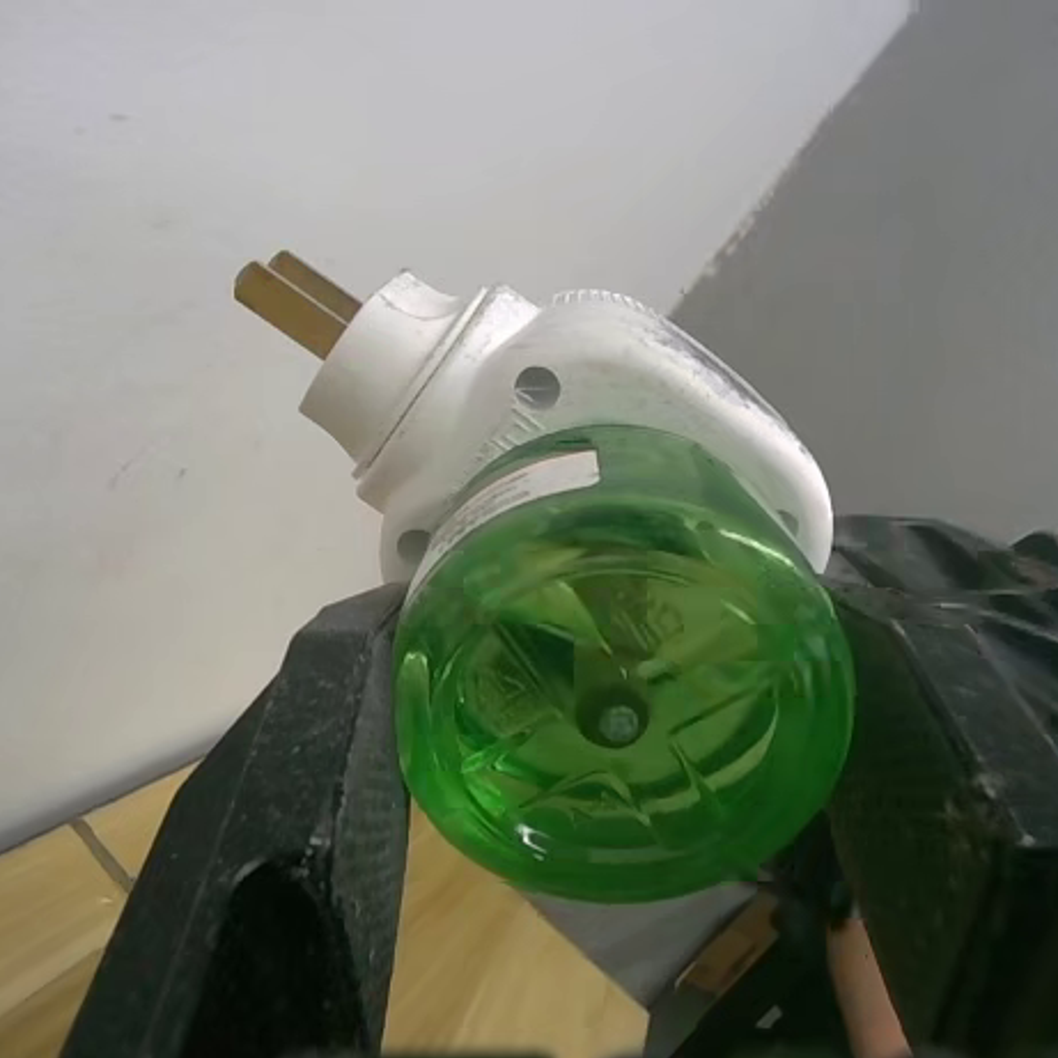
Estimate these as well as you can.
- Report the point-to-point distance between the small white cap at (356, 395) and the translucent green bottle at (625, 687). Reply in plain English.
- Best guess: 4.8 centimetres.
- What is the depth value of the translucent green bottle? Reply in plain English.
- 8.4 centimetres or so.
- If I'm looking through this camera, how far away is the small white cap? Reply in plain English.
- Depth: 10.7 centimetres.
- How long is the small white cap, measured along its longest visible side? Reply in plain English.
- 2.1 centimetres.
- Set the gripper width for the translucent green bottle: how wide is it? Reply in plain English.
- It's about 4.1 centimetres across.
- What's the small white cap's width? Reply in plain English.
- The small white cap: about 1.0 centimetres.
